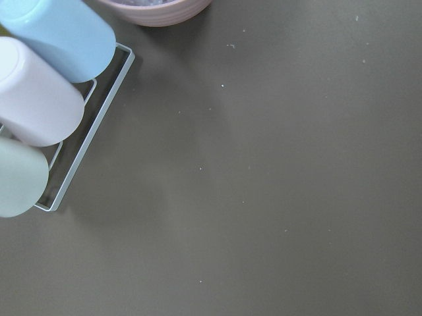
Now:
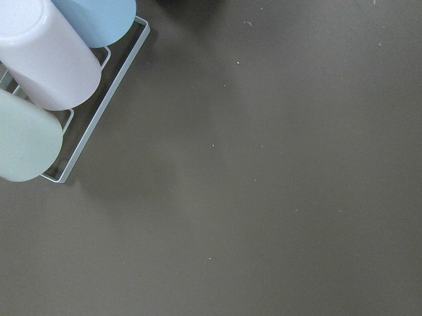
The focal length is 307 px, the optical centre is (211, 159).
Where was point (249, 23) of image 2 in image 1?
[232, 45]
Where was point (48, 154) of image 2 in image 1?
[34, 191]
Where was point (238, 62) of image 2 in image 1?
[222, 85]
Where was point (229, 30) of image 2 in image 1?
[213, 53]
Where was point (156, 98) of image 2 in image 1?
[143, 124]
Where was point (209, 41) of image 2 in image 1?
[193, 65]
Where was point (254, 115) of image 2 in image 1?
[240, 137]
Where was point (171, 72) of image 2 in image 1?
[157, 98]
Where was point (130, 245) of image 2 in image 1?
[121, 271]
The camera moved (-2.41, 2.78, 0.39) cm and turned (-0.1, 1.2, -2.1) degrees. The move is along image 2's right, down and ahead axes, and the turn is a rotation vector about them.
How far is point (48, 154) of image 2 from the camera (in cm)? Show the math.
In image 1: (34, 191)
Lens distortion: small
With the camera's turn undone = (34, 191) rotated by (0.1, -1.2, 2.1) degrees = (24, 184)
Parallax in y = 184 - 154 = 30 px
Pixels from centre = 184 - 159 = 25 px
Depth = (focal length · move down - pixels from centre · move ahead) / parallax = (307 · 2.78 - 25 · 0.39) / 30 = (853.46 - 9.75) / 30 = 843.71 / 30 = 28.1 cm
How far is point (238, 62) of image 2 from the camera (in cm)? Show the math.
In image 1: (222, 85)
Lens distortion: small
With the camera's turn undone = (222, 85) rotated by (0.1, -1.2, 2.1) degrees = (218, 85)
Parallax in y = 85 - 62 = 23 px
Pixels from centre = 85 - 159 = -74 px
Depth = (focal length · move down - pixels from centre · move ahead) / parallax = (307 · 2.78 - (-74) · 0.39) / 23 = (853.46 - (-28.86)) / 23 = 882.32 / 23 = 38.4 cm
